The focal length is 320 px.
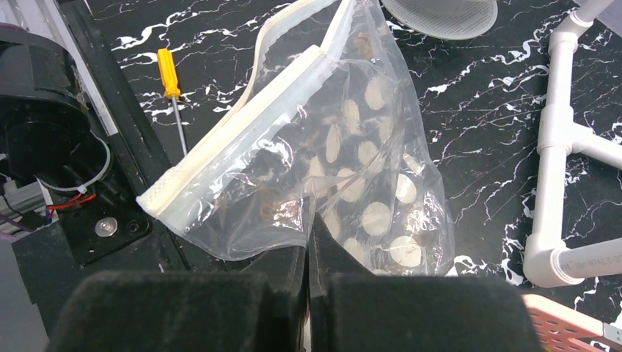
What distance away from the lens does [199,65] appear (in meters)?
0.403

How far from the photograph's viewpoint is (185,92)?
0.384m

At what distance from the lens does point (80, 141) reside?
0.832 ft

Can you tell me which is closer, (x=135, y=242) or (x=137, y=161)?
(x=135, y=242)

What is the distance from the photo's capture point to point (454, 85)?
433mm

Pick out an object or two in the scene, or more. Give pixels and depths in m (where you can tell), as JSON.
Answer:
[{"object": "yellow-handled screwdriver", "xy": [169, 73], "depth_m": 0.373}, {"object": "black marbled table", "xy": [477, 95], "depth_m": 0.428}, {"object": "zip-top bag", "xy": [367, 169]}]

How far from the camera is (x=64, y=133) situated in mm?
233

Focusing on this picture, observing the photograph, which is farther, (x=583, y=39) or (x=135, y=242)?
(x=583, y=39)

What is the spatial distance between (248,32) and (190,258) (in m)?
0.308

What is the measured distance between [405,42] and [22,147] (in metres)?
0.451

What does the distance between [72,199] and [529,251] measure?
0.457 metres

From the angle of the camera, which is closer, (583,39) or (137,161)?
(137,161)

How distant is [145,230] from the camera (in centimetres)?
30.6

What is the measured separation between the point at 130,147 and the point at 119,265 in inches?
5.13

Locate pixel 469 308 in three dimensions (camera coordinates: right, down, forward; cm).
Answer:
(1.6, 1.3, 3.2)

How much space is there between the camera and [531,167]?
1.271ft

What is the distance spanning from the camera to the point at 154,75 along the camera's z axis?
0.390 metres

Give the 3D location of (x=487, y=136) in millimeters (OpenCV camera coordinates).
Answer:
(223, -54, 401)
